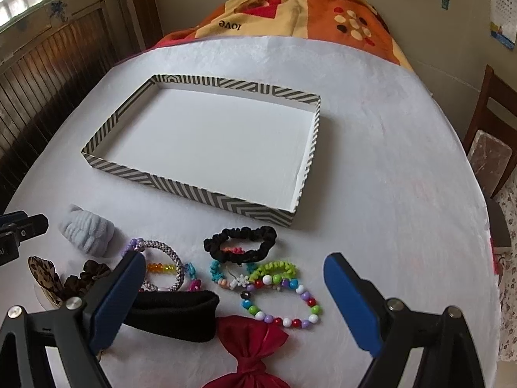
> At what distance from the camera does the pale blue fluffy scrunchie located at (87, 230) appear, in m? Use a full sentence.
From the viewpoint of this photo, the pale blue fluffy scrunchie located at (87, 230) is 0.234 m away.
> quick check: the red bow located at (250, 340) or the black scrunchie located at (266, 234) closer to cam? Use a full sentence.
Depth-wise, of the red bow located at (250, 340) and the black scrunchie located at (266, 234), the nearer is the red bow.
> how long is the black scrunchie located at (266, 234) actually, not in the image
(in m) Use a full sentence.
The overall length of the black scrunchie located at (266, 234) works out to 0.072 m.
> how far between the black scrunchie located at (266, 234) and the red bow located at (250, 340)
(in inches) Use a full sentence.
The vector from the black scrunchie located at (266, 234) to the red bow located at (250, 340) has a length of 4.2 in.
